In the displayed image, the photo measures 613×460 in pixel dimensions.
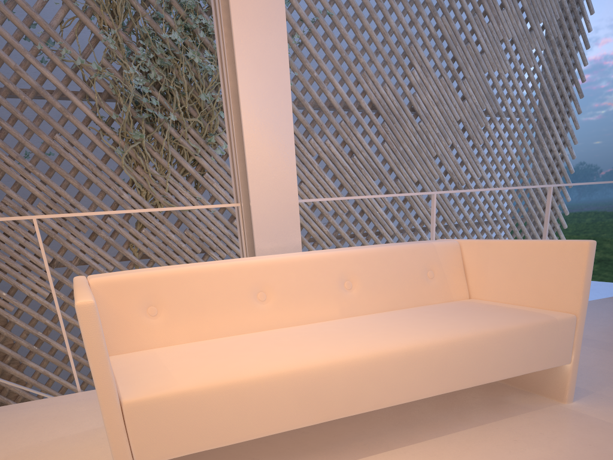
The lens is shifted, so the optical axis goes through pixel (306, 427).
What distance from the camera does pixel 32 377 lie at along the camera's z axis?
272cm

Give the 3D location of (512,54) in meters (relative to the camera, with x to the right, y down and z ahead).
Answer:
(1.51, -2.74, 3.61)

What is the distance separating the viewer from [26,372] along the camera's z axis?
3.99 m

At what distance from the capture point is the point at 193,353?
916 mm

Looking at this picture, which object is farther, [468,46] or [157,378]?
[468,46]

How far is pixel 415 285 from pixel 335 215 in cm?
235

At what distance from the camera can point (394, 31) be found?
3110 mm

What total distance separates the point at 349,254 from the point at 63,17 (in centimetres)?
227

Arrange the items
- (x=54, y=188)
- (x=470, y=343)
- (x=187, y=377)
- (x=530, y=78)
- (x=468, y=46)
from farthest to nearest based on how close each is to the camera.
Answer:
(x=530, y=78)
(x=468, y=46)
(x=54, y=188)
(x=470, y=343)
(x=187, y=377)

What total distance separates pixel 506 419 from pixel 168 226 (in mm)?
2381

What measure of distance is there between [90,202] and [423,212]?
2535mm

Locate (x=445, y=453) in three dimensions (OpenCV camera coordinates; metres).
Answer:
(0.26, 0.05, 0.94)

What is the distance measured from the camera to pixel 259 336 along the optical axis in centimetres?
100

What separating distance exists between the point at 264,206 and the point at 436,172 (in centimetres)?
271

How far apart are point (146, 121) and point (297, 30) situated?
3.47 feet

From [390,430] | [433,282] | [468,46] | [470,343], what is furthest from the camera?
[468,46]

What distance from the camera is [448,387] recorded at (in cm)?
96

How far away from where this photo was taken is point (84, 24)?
2372 mm

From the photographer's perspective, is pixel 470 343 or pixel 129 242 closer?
pixel 470 343

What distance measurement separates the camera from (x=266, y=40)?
129cm

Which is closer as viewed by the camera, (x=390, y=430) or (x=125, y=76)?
(x=390, y=430)

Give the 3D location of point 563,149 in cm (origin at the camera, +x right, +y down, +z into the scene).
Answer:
(218, -236, 417)

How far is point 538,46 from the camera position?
3.71 meters
